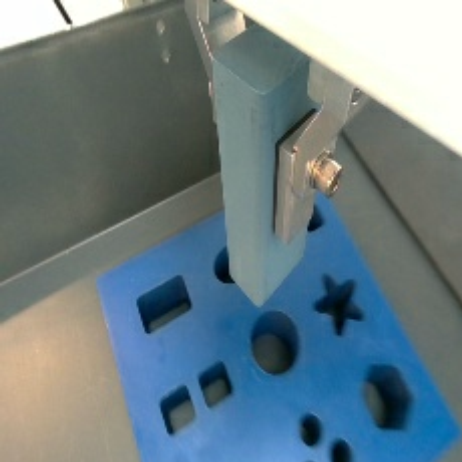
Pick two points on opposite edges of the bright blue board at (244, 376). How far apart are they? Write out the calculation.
Actual size ≈ 23.4 cm
Edges: (129, 405), (404, 337)
Size in the image = √((404 - 129)² + (405 - 337)²) = 283 px
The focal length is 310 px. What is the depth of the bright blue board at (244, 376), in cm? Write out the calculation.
Depth = focal length · actual size / size in the image = 310 · 23.4 / 283 = 25.6 cm
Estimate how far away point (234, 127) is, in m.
0.114
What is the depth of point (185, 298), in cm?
31.4
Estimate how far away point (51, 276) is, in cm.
32.6
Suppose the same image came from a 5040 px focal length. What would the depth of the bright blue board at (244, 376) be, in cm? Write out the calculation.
Depth = focal length · actual size / size in the image = 5040 · 23.4 / 283 = 416.7 cm
